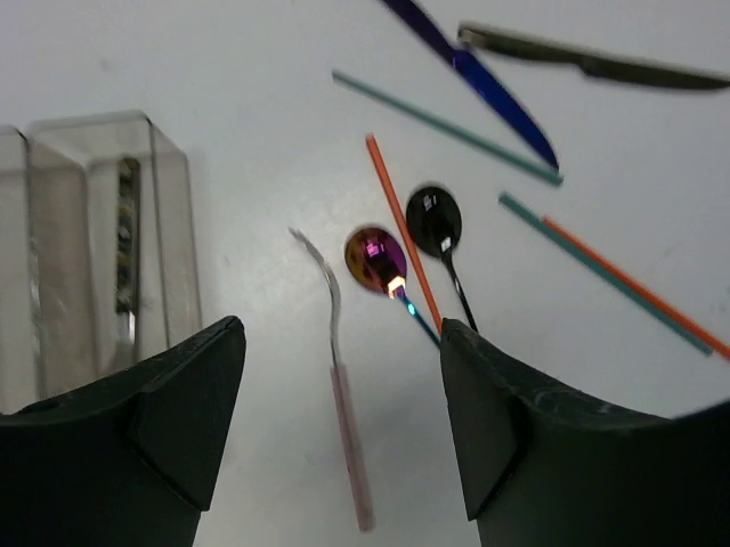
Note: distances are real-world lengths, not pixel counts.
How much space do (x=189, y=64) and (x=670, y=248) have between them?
0.385 meters

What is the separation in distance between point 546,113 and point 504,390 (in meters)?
0.310

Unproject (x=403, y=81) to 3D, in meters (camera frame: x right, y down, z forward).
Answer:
(0.035, -0.148, 0.337)

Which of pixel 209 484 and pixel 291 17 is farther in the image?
pixel 291 17

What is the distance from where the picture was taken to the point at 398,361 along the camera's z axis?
1.050ft

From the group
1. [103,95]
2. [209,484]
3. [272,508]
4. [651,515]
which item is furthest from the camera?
[103,95]

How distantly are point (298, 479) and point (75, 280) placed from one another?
0.215 meters

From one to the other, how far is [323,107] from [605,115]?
0.212 m

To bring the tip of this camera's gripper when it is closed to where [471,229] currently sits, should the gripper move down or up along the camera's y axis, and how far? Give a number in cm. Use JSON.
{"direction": "up", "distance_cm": 5.2}

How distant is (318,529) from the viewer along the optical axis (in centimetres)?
31.1

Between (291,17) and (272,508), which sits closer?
(272,508)

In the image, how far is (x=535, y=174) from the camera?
329 millimetres

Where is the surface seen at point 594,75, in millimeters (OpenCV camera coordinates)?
(180, -153, 334)

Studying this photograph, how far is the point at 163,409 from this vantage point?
89mm

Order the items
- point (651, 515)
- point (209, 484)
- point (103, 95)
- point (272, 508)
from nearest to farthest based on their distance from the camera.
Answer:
point (651, 515) → point (209, 484) → point (272, 508) → point (103, 95)

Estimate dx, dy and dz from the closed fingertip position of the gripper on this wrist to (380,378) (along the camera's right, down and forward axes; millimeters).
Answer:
(22, 55, 170)

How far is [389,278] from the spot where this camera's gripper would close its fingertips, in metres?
0.161

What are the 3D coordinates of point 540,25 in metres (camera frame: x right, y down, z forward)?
(0.141, -0.193, 0.340)

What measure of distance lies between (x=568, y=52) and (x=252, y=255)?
28.1 cm

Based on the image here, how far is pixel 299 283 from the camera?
1.066 ft

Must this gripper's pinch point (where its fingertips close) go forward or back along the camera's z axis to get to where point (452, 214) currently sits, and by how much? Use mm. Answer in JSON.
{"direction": "forward", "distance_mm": 160}

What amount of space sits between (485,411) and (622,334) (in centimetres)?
28.0

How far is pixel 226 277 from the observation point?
1.068 feet

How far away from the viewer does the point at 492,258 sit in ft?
1.068

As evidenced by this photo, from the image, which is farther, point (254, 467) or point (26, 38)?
point (26, 38)

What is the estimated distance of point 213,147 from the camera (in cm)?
33.3

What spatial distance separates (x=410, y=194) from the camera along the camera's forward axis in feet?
1.082
